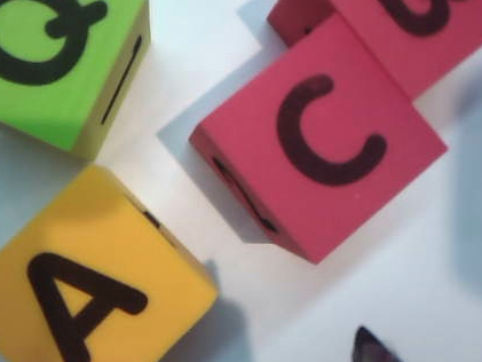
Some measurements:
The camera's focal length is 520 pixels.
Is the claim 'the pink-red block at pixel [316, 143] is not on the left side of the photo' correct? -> yes
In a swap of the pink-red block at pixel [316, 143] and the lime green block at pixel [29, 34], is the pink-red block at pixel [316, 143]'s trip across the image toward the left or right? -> left
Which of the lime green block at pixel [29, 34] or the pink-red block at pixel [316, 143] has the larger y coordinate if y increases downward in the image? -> the pink-red block
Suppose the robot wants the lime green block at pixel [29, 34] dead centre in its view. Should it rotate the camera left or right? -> left
